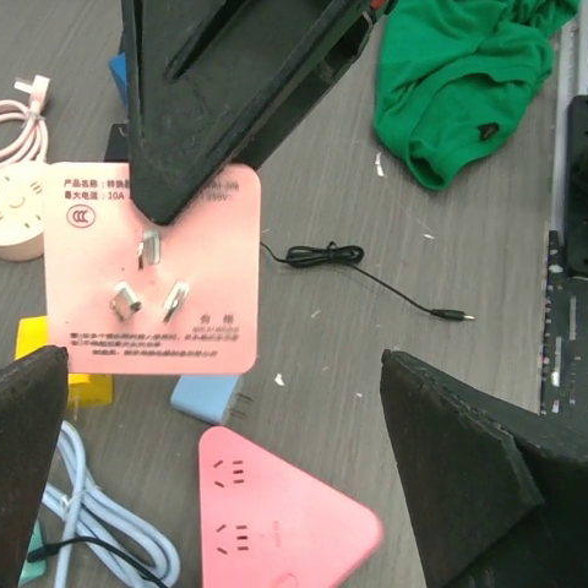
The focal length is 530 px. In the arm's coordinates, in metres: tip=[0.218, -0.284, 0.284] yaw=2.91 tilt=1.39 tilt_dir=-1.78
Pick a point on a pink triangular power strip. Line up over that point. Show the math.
Pink triangular power strip: pixel (288, 533)
Where the gripper would land: (223, 360)
Gap right in the picture ≈ 0.004 m
Gap up in the picture ≈ -0.024 m
Picture right, in the arm's axes = (cos(yaw), sin(yaw)) = (cos(2.91), sin(2.91)) = (-0.973, 0.230)
Picture up, in the arm's axes = (-sin(yaw), cos(yaw)) = (-0.230, -0.973)
Move = gap right × picture right + gap up × picture up = 0.004 × (-0.973, 0.230) + (-0.024) × (-0.230, -0.973) = (0.002, 0.024) m
New position = tip + move = (0.218, -0.284) + (0.002, 0.024) = (0.220, -0.260) m
Distance to move = √(0.002² + 0.024²) = 0.024 m
Lined up already (within 0.02 m)? 0.024 ≥ 0.02, so no
